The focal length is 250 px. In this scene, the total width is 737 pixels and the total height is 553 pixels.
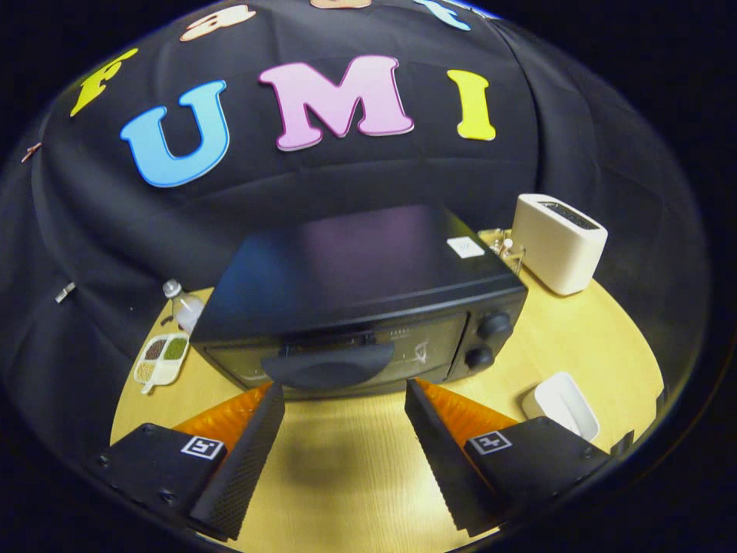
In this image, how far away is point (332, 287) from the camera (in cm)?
20.9

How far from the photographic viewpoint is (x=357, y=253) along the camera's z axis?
0.251 meters

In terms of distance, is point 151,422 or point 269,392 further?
point 151,422

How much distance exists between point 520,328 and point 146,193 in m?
0.942

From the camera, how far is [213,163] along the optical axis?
49.9cm

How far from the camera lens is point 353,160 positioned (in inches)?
23.71

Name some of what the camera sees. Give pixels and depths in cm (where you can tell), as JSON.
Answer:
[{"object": "white pop-up toaster", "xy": [559, 242]}, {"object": "curved handle", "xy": [327, 369]}, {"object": "black toaster oven", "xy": [355, 299], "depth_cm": 19.4}, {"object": "round wooden table", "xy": [340, 476]}, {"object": "white rectangular dish", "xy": [561, 406]}, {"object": "small bottle", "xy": [183, 304], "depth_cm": 33.0}]

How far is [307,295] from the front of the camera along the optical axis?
20.4 centimetres

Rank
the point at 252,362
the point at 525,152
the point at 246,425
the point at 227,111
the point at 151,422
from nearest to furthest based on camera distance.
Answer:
the point at 246,425 → the point at 252,362 → the point at 151,422 → the point at 227,111 → the point at 525,152

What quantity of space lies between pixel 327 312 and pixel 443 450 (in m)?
0.136

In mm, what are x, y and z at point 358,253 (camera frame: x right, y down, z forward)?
(-10, -27, 252)

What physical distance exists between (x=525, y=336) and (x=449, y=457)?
34.4 cm

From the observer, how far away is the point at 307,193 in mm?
625

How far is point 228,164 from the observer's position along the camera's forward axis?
516 mm

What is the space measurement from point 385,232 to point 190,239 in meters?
0.602

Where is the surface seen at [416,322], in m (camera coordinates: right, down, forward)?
(0.036, 0.039, 0.182)

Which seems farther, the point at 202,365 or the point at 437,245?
the point at 202,365

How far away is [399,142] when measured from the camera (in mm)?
593
